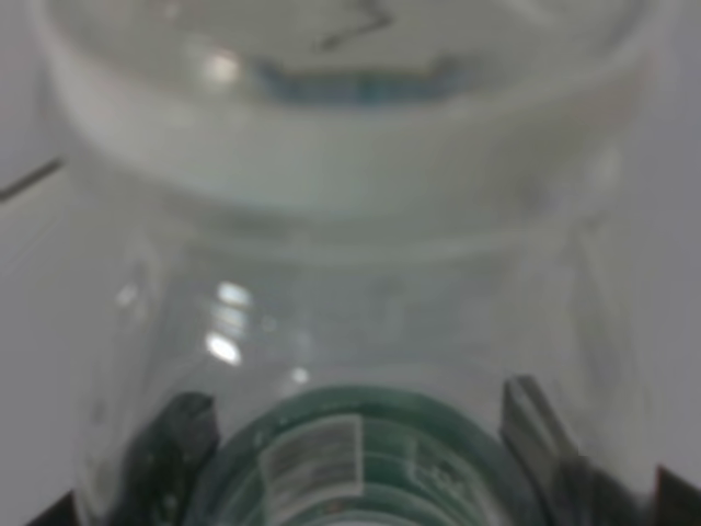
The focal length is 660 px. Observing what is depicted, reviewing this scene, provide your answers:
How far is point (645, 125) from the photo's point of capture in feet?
0.914

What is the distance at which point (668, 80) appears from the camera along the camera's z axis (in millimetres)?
274
